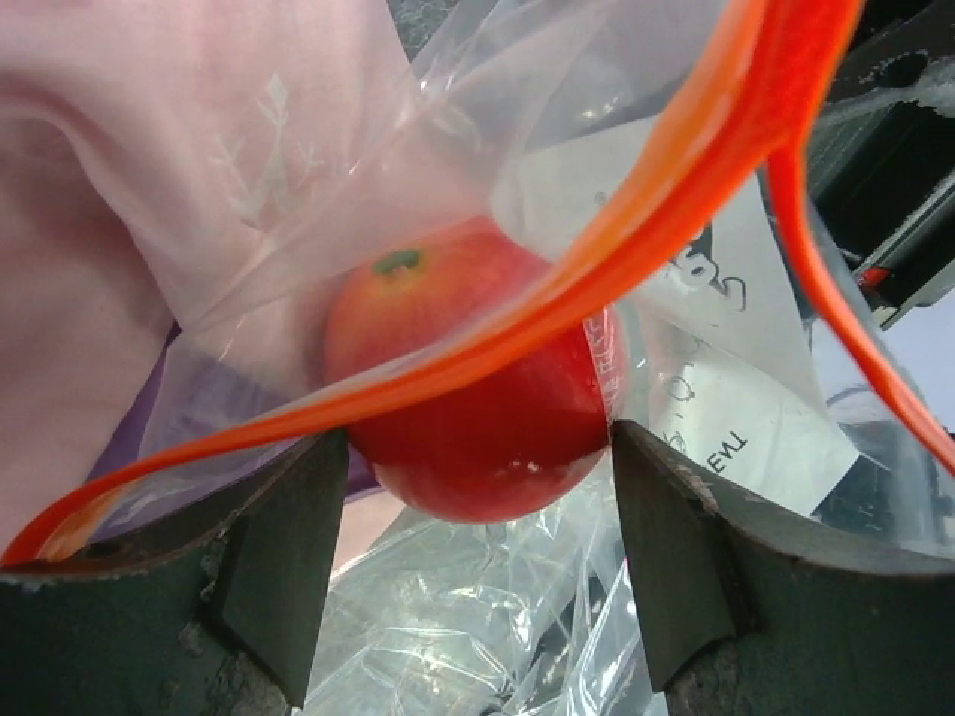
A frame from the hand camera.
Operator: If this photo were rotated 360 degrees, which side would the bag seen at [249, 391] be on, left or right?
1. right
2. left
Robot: 2
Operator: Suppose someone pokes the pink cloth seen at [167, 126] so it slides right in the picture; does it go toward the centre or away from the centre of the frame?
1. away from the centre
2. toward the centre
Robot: 2
